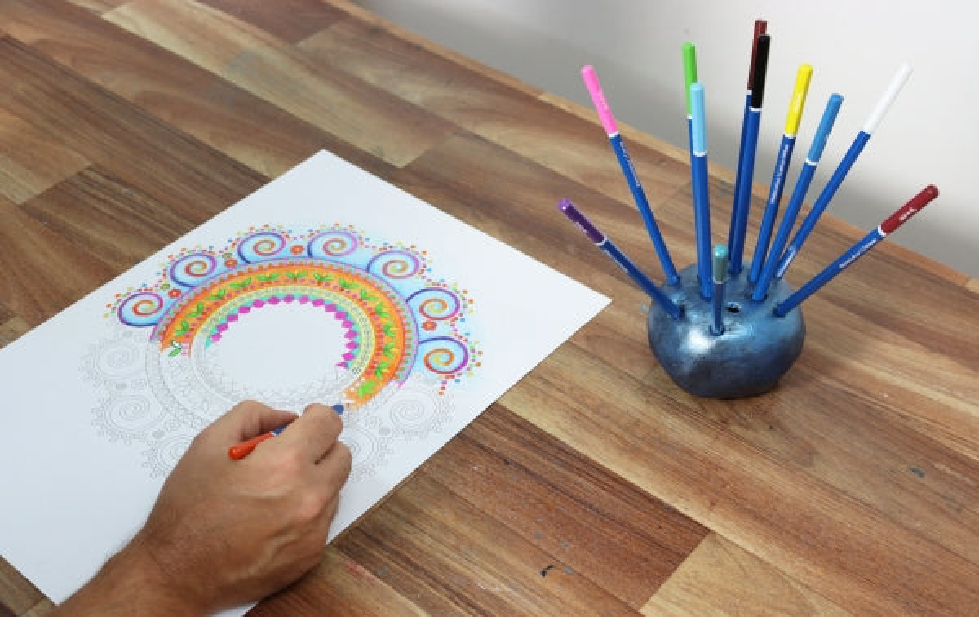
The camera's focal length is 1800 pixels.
### teleop here, will the blue ceramic pencil holder at pixel <733, 346> fit between the pads at 5 centimetres open?
No.

### Tell me the distance from the viewpoint to the colored pencil at pixel <748, 157>. Report lengths in centimeters. A rough figure will do.
106

### Where along the depth axis is the blue ceramic pencil holder at pixel <733, 346>, counting from the camera? Report lengths in centimeters. A rough figure will do.
106

